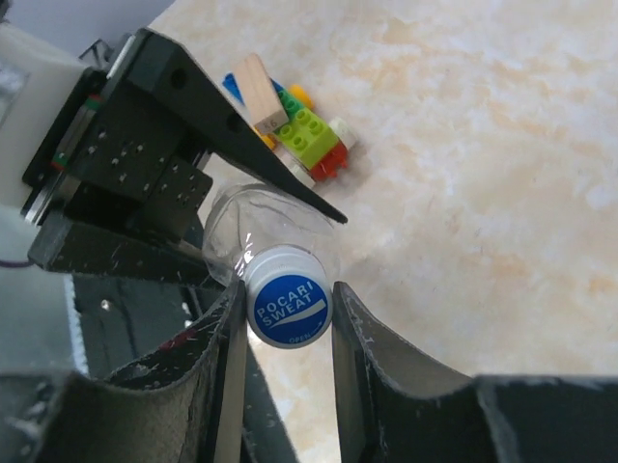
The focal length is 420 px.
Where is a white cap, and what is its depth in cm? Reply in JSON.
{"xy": [284, 275], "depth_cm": 13.1}
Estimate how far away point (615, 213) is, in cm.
24.0
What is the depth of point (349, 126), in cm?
32.5
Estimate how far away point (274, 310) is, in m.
0.114
